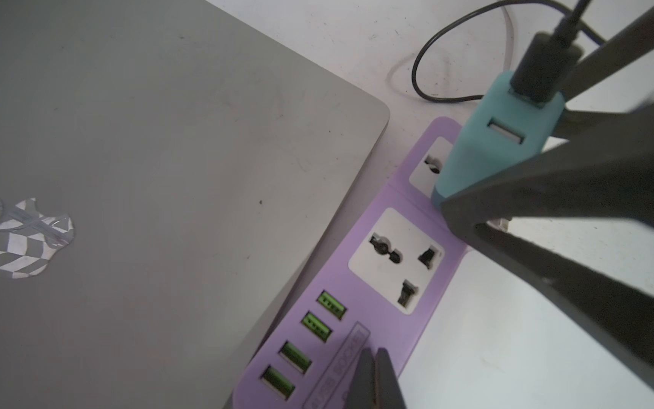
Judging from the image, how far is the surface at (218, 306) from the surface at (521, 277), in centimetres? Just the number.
12.3
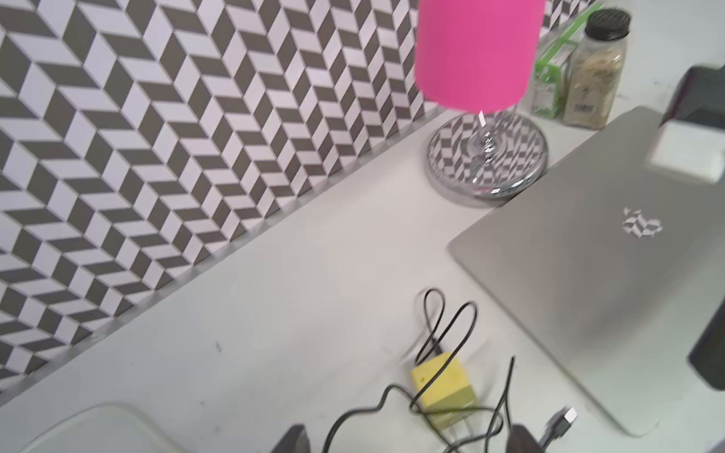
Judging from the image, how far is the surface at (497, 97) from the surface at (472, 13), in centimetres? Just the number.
5.6
